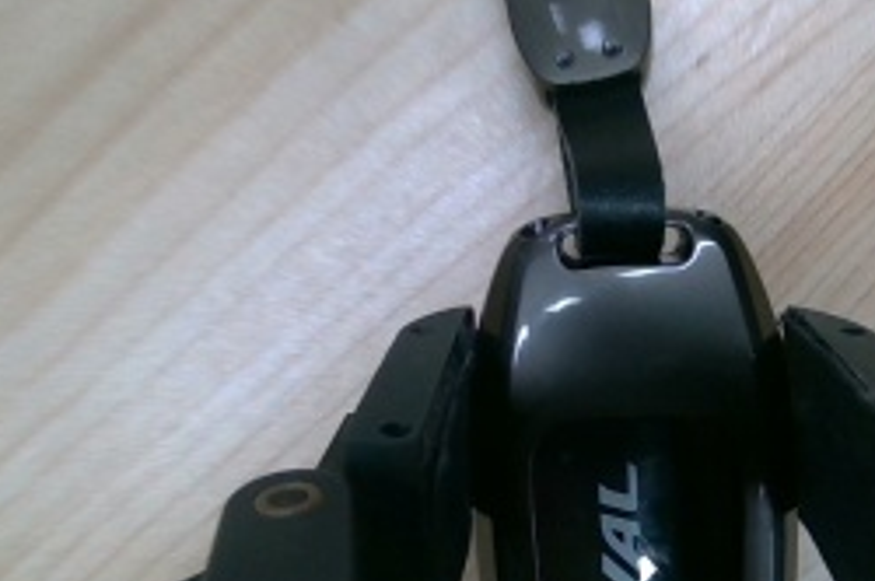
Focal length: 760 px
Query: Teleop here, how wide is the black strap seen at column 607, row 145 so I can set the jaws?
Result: about 1.1cm
